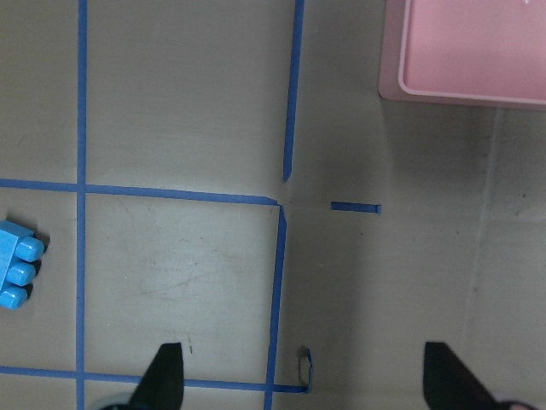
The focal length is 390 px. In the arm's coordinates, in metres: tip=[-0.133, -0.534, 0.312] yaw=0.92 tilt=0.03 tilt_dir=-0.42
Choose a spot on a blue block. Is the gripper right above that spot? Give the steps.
Blue block: pixel (16, 264)
Going straight down, the gripper lands at: (284, 218)
Offset right in the image ≈ -0.308 m
Offset up in the image ≈ -0.046 m
Image right, in the arm's axes = (cos(yaw), sin(yaw)) = (cos(0.92), sin(0.92)) = (0.606, 0.796)
Image up, in the arm's axes = (-sin(yaw), cos(yaw)) = (-0.796, 0.606)
Move = offset right * image right + offset up * image up = -0.308 * (0.606, 0.796) + (-0.046) * (-0.796, 0.606) = (-0.150, -0.273) m
New position = tip + move = (-0.133, -0.534) + (-0.150, -0.273) = (-0.283, -0.807) m
Distance to move = sqrt((-0.150)^2 + (-0.273)^2) = 0.311 m
Lined up (within 0.02 m)? 0.311 >= 0.02, so no
